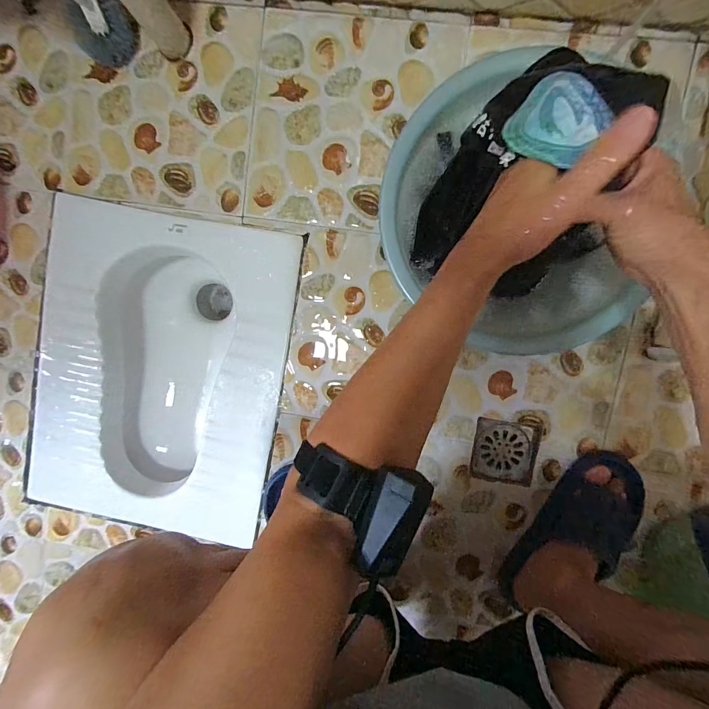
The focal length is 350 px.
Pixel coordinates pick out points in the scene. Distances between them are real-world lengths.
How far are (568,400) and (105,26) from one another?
0.871 meters

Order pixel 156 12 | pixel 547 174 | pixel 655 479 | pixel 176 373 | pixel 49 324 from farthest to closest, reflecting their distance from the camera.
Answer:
pixel 176 373 > pixel 49 324 > pixel 655 479 > pixel 156 12 > pixel 547 174

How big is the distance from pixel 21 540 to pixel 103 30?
845 millimetres

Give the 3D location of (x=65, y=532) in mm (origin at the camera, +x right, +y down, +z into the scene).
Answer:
(-516, 317, 626)

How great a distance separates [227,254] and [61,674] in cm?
48.9

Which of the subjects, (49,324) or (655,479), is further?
(49,324)

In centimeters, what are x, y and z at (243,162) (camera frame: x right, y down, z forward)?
(-17.0, -29.4, 53.9)

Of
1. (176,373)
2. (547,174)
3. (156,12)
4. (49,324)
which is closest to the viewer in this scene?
(547,174)

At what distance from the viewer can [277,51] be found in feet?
1.692

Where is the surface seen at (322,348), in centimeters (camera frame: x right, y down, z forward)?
(-5.0, -0.9, 55.7)

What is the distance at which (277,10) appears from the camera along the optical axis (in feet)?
1.684

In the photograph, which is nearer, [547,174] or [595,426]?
[547,174]

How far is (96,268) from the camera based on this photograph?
2.076 ft

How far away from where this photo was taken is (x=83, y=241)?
60.3 centimetres

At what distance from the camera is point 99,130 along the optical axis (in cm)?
55.0

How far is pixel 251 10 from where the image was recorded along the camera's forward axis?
51.4 centimetres

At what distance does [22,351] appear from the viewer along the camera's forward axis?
61.5 cm

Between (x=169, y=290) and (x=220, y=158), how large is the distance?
302mm

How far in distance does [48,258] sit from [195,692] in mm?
681

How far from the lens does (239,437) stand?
22.92 inches

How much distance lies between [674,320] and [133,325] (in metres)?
0.779

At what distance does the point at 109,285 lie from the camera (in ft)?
2.008

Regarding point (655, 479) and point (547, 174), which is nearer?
point (547, 174)
